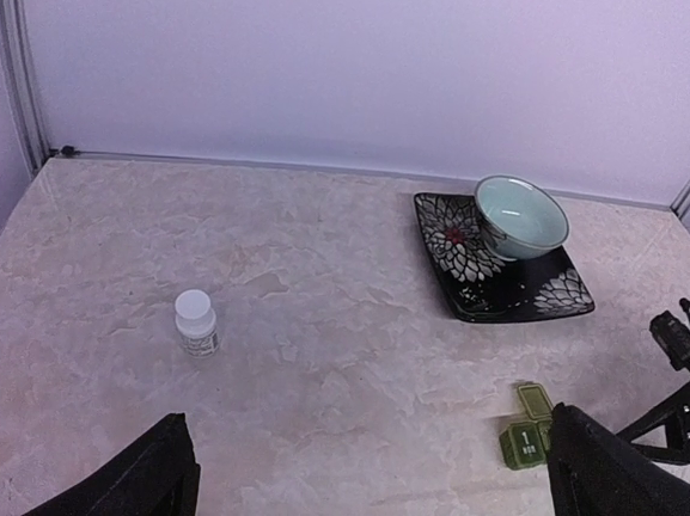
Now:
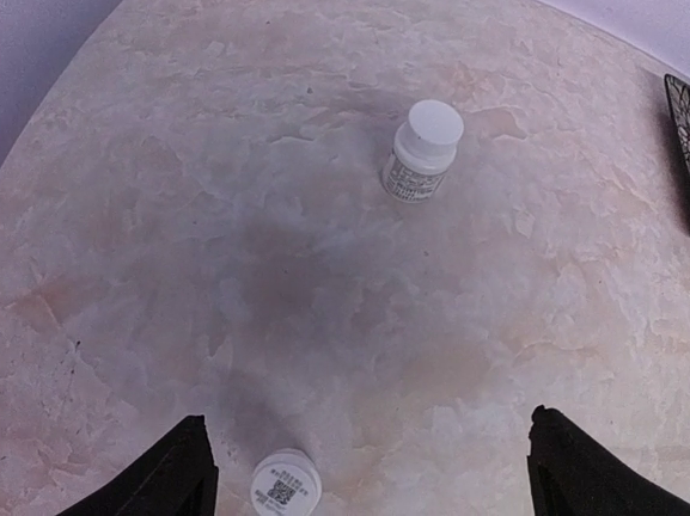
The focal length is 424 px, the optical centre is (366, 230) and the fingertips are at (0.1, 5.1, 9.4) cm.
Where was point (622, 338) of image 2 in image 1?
[390, 414]
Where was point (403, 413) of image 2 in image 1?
[220, 495]
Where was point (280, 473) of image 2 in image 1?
out of view
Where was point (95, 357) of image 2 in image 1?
[22, 487]
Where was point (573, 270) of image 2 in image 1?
[335, 376]
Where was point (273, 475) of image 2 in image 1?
out of view
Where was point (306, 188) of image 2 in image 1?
[135, 360]
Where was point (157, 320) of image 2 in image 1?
[57, 458]
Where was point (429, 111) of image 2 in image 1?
[188, 298]
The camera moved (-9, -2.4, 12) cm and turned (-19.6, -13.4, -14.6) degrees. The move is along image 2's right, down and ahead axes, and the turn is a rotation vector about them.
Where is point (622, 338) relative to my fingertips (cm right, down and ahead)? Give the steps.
In image 1: (390, 414)
Lens distortion: too large to triangulate
Estimated depth ≈ 23.4 cm
Right of the camera ≈ 16.6 cm
Down from the camera ≈ 7.1 cm
Offset = (right, down, depth) - fingertips = (16.6, 7.1, 23.4) - (0.1, 5.1, 9.4) = (16.5, 2.0, 14.0) cm
Between the fingers? no
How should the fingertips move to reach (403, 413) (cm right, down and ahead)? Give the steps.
In image 1: (220, 495)
Lens distortion: too large to triangulate
Estimated depth ≈ 20.0 cm
Right of the camera ≈ 1.9 cm
Down from the camera ≈ 9.3 cm
Offset = (right, down, depth) - fingertips = (1.9, 9.3, 20.0) - (0.1, 5.1, 9.4) = (1.8, 4.2, 10.6) cm
Between the fingers? no
